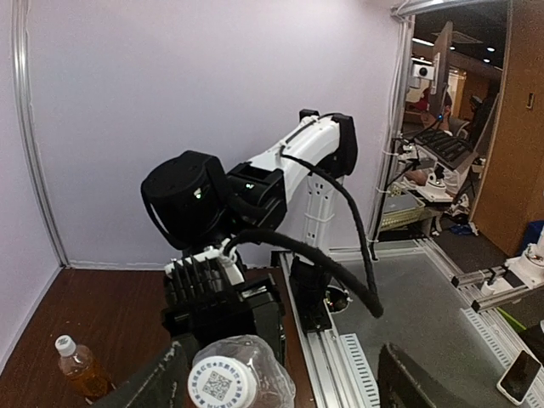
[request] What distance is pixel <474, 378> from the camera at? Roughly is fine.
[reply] 18 inches
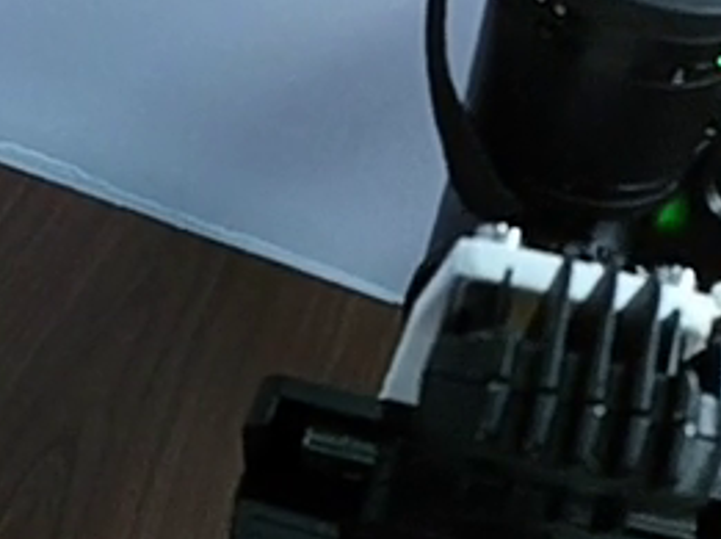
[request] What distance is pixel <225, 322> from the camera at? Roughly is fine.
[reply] 26 inches
